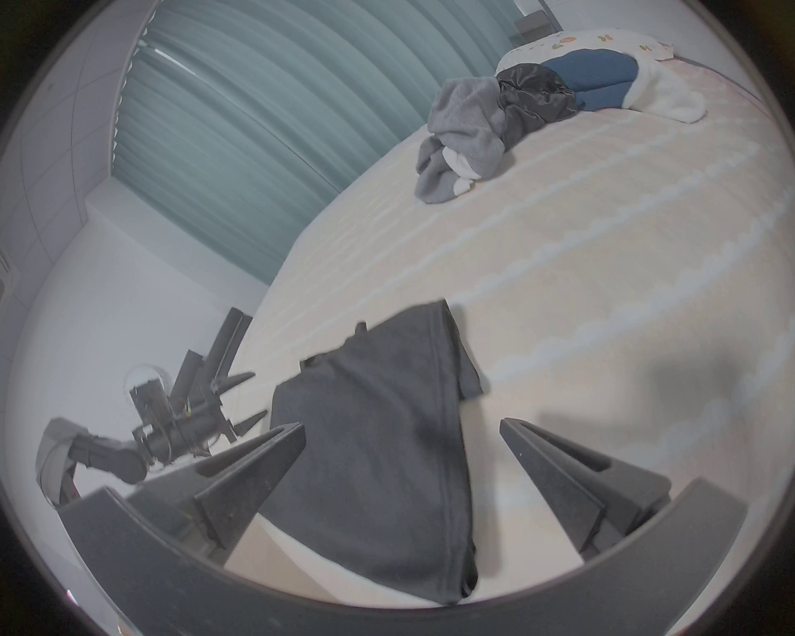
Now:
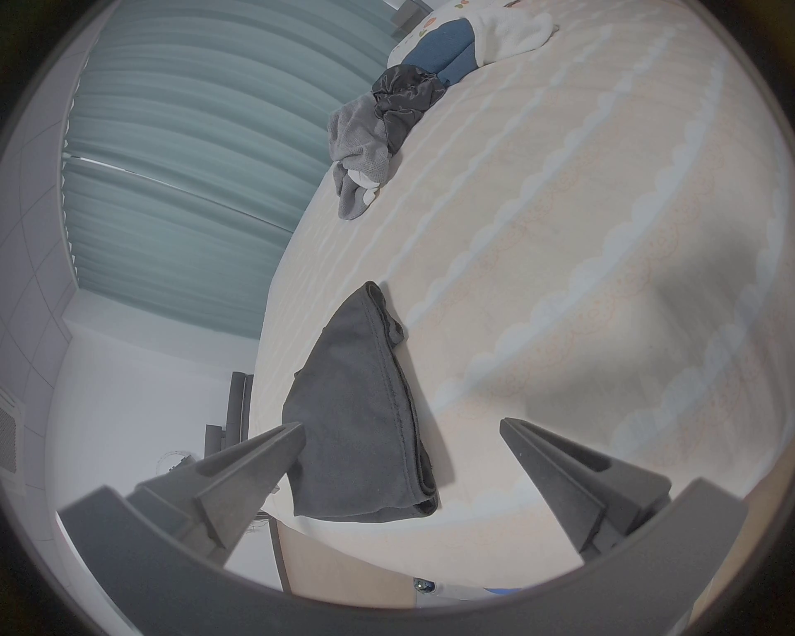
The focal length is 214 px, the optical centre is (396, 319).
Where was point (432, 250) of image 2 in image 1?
[554, 294]
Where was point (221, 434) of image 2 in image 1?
[199, 363]
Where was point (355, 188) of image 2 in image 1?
[444, 170]
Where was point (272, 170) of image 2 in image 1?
[342, 124]
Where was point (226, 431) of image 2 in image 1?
[206, 362]
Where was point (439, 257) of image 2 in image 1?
[562, 309]
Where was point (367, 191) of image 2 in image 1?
[459, 179]
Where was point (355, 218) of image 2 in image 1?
[434, 203]
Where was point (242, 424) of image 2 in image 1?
[223, 361]
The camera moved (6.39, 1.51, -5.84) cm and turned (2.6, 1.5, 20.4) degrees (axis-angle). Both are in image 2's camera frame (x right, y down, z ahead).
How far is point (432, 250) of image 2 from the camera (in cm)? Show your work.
Match in image 1: (554, 294)
Lens distortion: too large to triangulate
Estimated depth ≈ 19.6 cm
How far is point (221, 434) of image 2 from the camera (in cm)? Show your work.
Match in image 1: (199, 363)
Lens distortion: too large to triangulate
Estimated depth ≈ 163.7 cm
